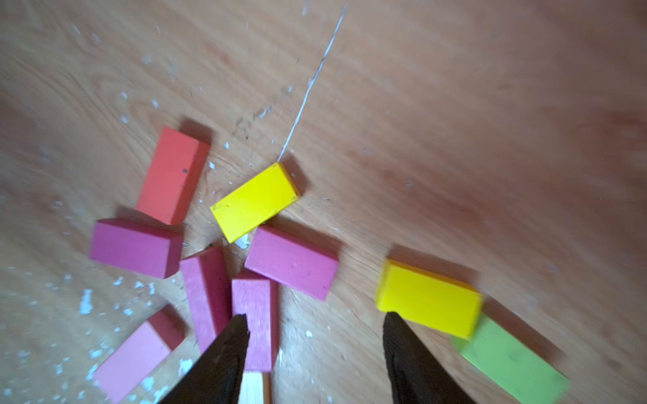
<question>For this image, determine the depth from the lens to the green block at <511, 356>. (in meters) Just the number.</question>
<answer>0.144</answer>
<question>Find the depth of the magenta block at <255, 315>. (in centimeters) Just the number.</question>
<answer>16.1</answer>
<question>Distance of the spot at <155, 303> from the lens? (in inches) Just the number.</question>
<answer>7.2</answer>
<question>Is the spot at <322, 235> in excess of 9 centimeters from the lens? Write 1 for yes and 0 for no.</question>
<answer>1</answer>
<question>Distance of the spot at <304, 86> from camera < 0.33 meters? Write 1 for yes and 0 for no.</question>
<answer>1</answer>
